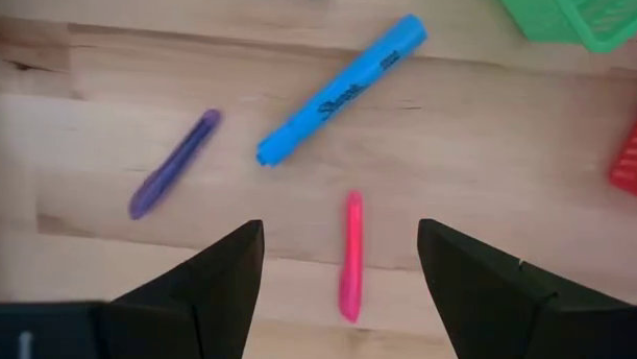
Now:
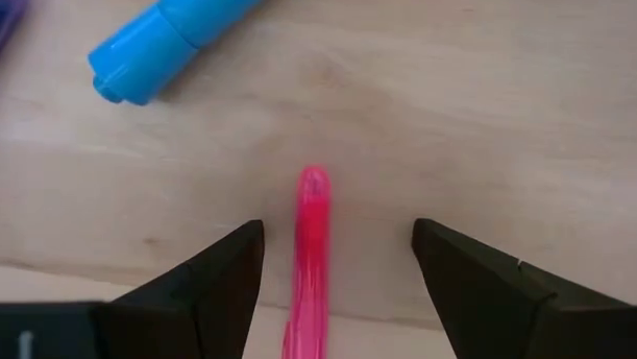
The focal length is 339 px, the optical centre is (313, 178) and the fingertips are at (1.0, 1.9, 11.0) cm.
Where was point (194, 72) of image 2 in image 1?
[297, 149]
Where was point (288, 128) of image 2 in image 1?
[341, 174]
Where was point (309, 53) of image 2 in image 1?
[351, 140]
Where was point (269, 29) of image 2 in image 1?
[333, 129]
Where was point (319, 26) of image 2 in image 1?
[356, 128]
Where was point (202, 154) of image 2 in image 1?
[301, 188]
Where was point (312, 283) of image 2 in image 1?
[354, 252]
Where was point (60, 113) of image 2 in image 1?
[230, 169]
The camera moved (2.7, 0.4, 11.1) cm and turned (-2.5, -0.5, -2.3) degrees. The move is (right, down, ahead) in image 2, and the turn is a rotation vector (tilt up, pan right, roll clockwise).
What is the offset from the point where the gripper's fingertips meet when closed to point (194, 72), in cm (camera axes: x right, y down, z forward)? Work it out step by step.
Match in image 1: (297, 149)
Lens distortion: small
Without the rotation = (297, 149) rotated by (2.5, 0.5, 2.3) degrees = (301, 133)
Shift in x = 301 - 194 = 107 px
Pixels from centre = 301 - 313 = -12 px
Depth = (focal length * move right - pixels from centre * move ahead) / shift = (339 * 2.7 - (-12) * 11.1) / 107 = (915.3 - (-133.2)) / 107 = 1048.5 / 107 = 9.8 cm
Right of the camera = (x - centre x) * depth / focal length = (194 - 313) * 9.8 / 339 = -3.4 cm
Down from the camera = (y - centre y) * depth / focal length = (72 - 178) * 9.8 / 339 = -3.1 cm
Offset = (right, down, depth) - fingertips = (-3.4, -3.1, 9.8) - (1.0, 1.9, 11.0) = (-4.4, -5.0, -1.2) cm
Between the fingers? no
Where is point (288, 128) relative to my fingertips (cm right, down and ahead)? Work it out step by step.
Match in image 1: (341, 174)
Lens distortion: small
Without the rotation = (341, 174) rotated by (2.5, 0.5, 2.3) degrees = (344, 160)
Shift in x = 344 - 288 = 56 px
Pixels from centre = 344 - 313 = 31 px
Depth = (focal length * move right - pixels from centre * move ahead) / shift = (339 * 2.7 - 31 * 11.1) / 56 = (915.3 - 344.1) / 56 = 571.2 / 56 = 10.2 cm
Right of the camera = (x - centre x) * depth / focal length = (288 - 313) * 10.2 / 339 = -0.8 cm
Down from the camera = (y - centre y) * depth / focal length = (128 - 178) * 10.2 / 339 = -1.5 cm
Offset = (right, down, depth) - fingertips = (-0.8, -1.5, 10.2) - (1.0, 1.9, 11.0) = (-1.8, -3.4, -0.8) cm
Between the fingers? no
